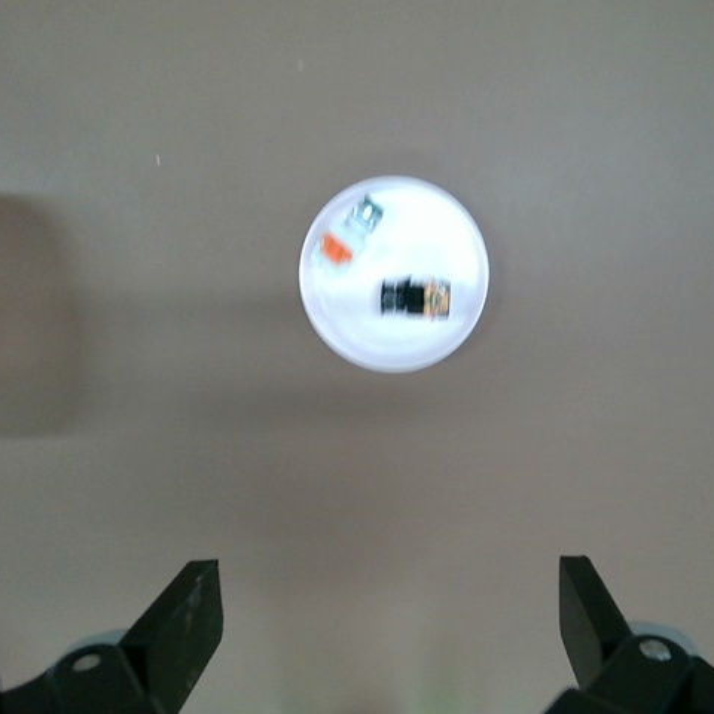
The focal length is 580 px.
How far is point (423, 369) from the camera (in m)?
0.594
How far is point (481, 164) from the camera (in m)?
0.551
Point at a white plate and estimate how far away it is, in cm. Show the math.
Pixel: (426, 237)
Opposite edges: (394, 177), (394, 371)
Size in the image = 371 - 177 = 194 px
Actual size ≈ 18.8 cm
Depth = focal length · actual size / size in the image = 580 · 18.8 / 194 = 56.2 cm
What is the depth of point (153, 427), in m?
0.619
